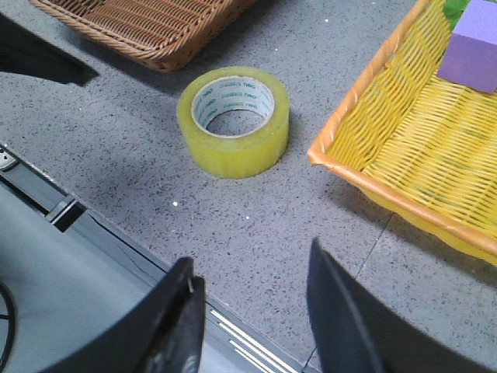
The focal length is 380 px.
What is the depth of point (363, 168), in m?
0.358
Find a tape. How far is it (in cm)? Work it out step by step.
Position in the image: (227, 89)
Endpoints: (233, 67), (233, 177)
Apparent span = 177 - 67 = 110 px
True span ≈ 11.7 cm
Distance from the camera = focal length × true span / apparent span = 380 × 11.7 / 110 = 40.4 cm
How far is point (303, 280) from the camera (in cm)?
32.5
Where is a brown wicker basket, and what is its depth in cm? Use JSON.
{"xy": [159, 34], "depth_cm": 49.5}
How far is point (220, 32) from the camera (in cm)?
50.9
